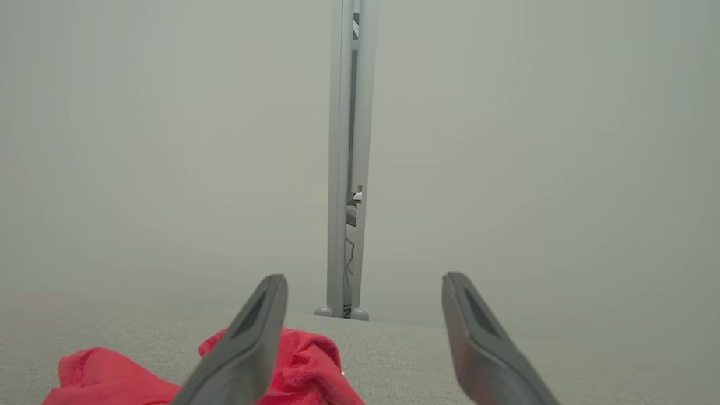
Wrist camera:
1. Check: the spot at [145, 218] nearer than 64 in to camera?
yes
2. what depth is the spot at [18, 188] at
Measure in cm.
84.6 cm
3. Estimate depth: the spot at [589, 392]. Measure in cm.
37.4 cm
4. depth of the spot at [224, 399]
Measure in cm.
6.9 cm
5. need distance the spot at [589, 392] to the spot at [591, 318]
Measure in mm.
410 mm
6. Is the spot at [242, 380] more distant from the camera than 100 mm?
no
